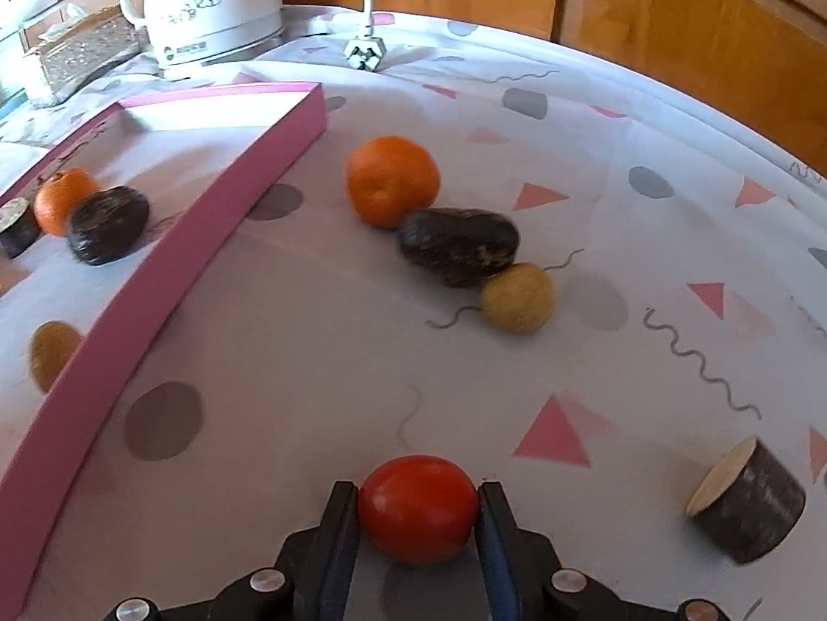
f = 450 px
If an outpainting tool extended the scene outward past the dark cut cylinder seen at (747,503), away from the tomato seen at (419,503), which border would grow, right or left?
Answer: right
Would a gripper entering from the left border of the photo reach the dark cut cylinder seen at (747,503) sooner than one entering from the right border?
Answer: no
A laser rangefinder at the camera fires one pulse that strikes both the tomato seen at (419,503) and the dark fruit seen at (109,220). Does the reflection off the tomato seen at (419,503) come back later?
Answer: no
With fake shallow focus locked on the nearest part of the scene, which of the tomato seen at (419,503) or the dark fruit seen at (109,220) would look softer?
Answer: the dark fruit
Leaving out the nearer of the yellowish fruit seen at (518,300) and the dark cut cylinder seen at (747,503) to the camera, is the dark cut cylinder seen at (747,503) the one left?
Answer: no
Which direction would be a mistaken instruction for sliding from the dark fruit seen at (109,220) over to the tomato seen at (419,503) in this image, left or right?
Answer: left
